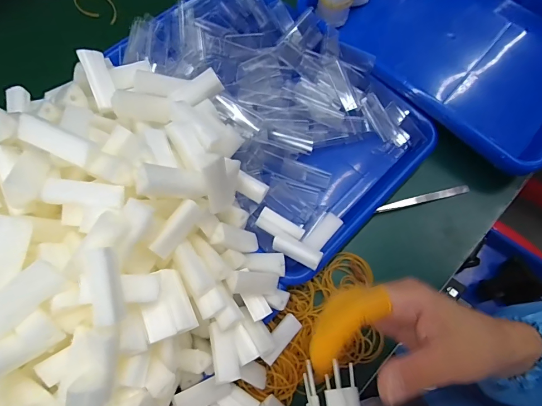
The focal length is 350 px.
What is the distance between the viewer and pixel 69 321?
21.6 cm

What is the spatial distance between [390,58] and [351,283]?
1.272 feet

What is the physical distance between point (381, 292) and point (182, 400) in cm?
17.6

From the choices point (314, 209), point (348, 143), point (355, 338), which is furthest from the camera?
point (348, 143)

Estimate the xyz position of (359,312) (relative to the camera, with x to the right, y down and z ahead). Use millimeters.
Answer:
(57, 71, 220)

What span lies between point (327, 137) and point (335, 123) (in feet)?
0.061

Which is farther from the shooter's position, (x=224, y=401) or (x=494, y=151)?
(x=494, y=151)

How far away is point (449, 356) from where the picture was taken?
20.6cm

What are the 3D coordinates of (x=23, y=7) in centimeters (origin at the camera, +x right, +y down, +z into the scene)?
(-111.6, -87.8, 168.3)

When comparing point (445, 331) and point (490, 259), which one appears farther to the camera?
point (490, 259)

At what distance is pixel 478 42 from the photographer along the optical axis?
0.520 metres

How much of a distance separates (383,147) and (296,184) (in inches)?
4.37

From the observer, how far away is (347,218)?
1.155ft

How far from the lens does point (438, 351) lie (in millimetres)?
207

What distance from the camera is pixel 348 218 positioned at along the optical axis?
13.84 inches

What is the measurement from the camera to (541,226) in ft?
3.943

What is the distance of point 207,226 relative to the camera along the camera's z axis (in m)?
0.287

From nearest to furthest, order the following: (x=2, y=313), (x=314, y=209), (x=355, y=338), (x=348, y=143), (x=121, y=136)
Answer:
(x=2, y=313) → (x=121, y=136) → (x=355, y=338) → (x=314, y=209) → (x=348, y=143)

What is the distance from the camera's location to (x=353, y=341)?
32.8 cm

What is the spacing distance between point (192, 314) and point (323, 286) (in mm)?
147

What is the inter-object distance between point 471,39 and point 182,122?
1.545 ft

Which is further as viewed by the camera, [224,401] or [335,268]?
[335,268]

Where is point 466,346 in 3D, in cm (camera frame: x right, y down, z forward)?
(12.2, 8.9, 20.9)
